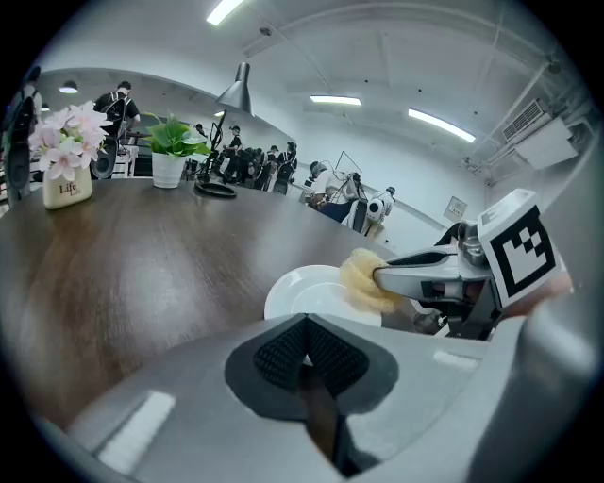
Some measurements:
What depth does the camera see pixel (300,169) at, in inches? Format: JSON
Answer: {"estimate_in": 156}
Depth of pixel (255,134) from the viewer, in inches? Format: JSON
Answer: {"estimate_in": 136}
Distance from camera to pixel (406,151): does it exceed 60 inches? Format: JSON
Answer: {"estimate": true}
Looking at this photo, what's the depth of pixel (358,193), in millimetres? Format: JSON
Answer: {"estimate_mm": 1450}
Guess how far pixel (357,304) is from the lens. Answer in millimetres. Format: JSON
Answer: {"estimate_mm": 173}
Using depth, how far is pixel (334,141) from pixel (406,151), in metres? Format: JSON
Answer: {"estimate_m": 1.90}
